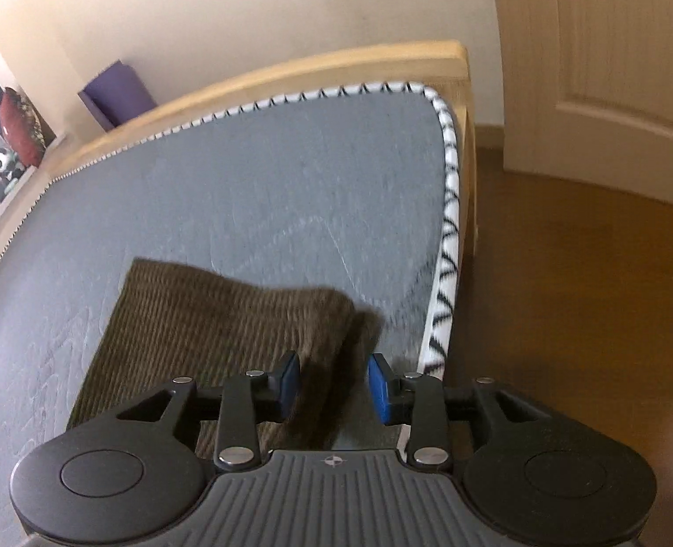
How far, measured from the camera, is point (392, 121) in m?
0.406

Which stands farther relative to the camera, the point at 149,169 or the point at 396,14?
the point at 396,14

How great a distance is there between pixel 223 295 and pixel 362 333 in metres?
0.134

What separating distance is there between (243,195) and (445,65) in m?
0.384

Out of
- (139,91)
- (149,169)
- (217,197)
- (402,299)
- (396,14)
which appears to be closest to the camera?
(402,299)

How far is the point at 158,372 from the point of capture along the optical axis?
0.876 feet

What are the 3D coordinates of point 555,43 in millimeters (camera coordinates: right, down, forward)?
(642, -688, 626)

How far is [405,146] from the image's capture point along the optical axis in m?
0.369

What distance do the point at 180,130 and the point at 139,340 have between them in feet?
1.845

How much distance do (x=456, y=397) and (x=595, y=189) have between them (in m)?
1.303

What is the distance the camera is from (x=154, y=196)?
495 millimetres

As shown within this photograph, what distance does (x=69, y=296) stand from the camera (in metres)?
0.433

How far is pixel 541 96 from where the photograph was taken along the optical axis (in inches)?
30.88

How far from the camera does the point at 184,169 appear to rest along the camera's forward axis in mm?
516

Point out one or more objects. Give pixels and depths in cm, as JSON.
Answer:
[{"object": "pants", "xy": [215, 321], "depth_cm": 28.1}, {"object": "purple box", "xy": [117, 92], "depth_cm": 96.3}]

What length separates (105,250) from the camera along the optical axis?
0.462m

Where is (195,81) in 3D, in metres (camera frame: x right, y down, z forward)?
(-0.565, -0.777, 1.070)

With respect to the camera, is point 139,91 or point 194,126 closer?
point 194,126
